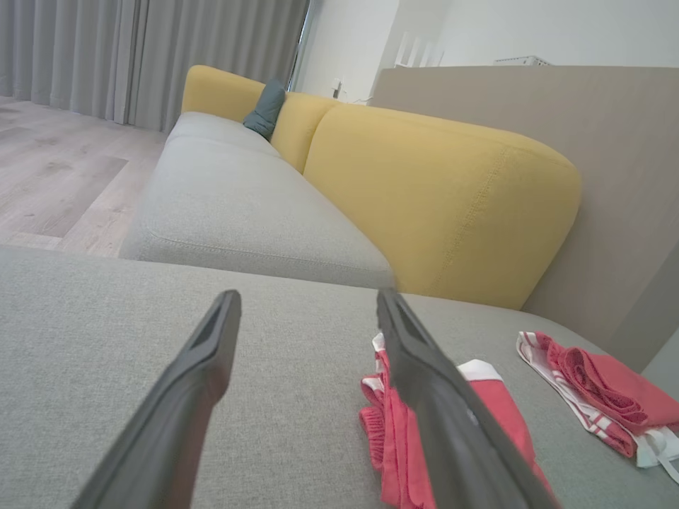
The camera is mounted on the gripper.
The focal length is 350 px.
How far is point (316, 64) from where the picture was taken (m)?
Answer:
Roughly 2.852m from the viewpoint.
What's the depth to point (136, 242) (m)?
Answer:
The camera is 0.578m from point (136, 242).
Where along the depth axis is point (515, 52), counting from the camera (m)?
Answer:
Approximately 1.433m.
